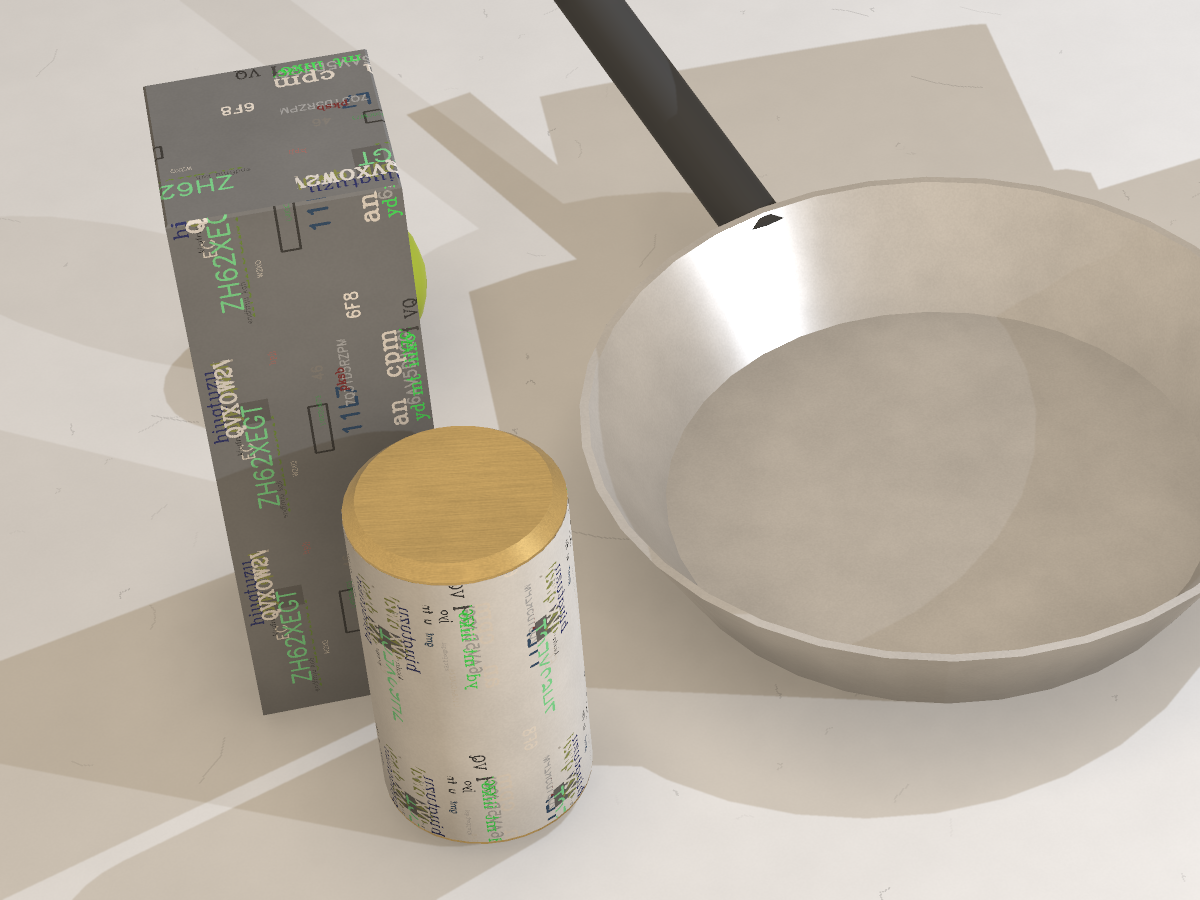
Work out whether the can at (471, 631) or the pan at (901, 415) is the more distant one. the pan
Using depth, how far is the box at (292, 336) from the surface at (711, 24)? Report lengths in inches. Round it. ~17in
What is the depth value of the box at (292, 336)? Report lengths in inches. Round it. ~35in
